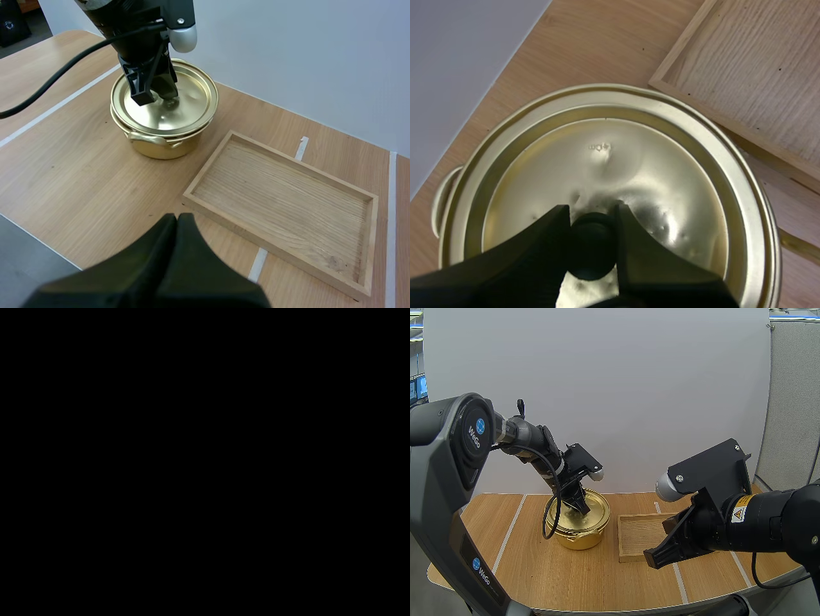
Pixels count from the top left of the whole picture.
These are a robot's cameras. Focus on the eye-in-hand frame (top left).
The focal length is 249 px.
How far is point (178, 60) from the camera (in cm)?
44.3
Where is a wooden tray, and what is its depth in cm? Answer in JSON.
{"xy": [282, 192], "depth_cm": 38.9}
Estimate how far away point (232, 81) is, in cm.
55.1
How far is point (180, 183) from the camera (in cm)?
39.2
